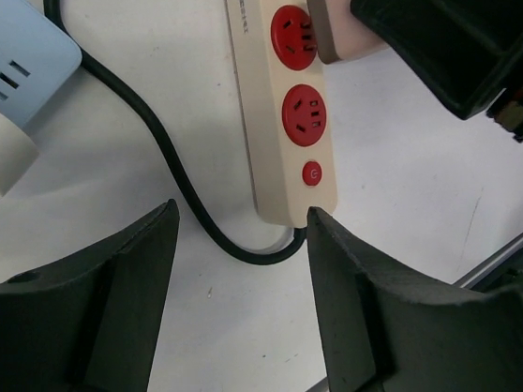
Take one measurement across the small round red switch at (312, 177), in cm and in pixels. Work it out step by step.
Physical span ≈ 1.5 cm
Edges: (312, 161), (312, 186)
Span in pixels = 186 - 161 = 25 px
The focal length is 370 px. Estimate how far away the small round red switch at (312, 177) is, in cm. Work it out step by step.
Distance = focal length × physical span / span in pixels = 370 × 1.5 / 25 = 22.2 cm
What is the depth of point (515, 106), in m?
0.12
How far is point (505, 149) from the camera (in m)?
0.42
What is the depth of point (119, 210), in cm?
19.4
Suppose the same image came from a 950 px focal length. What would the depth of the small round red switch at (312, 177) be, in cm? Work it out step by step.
Distance = focal length × physical span / span in pixels = 950 × 1.5 / 25 = 57.0 cm
